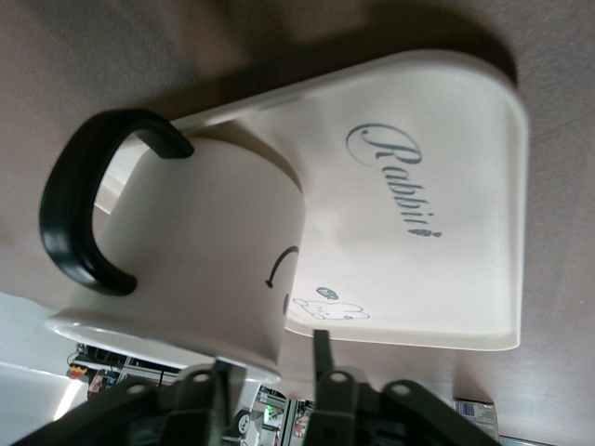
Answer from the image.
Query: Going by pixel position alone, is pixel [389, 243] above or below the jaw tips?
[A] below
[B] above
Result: B
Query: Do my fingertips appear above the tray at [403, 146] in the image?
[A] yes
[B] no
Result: B
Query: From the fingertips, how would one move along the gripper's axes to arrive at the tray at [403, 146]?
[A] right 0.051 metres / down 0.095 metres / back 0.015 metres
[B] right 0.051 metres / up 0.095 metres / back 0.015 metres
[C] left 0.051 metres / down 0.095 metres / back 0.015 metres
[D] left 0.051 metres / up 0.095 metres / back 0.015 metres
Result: B
